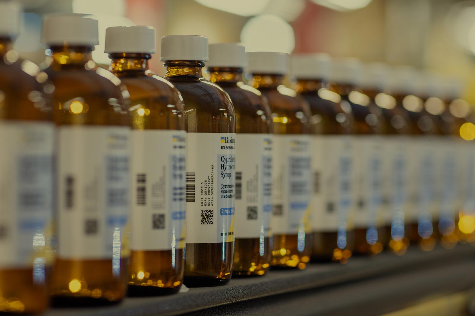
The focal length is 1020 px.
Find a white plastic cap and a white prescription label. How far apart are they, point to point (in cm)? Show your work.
White plastic cap: pixel (69, 30), depth ≈ 59.0 cm
White prescription label: pixel (92, 191), depth ≈ 57.5 cm
Difference in the image plane ≈ 9.4 cm
Depth difference = 59.0 − 57.5 = 1.5 cm
Distance = √(difference in the image plane² + depth difference²) = √(9.4² + 1.5²) = 9.5 cm
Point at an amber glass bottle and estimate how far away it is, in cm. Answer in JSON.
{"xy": [87, 166], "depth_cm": 57.3}
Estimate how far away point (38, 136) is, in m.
0.54
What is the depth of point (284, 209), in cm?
80.0
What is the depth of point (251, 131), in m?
0.74
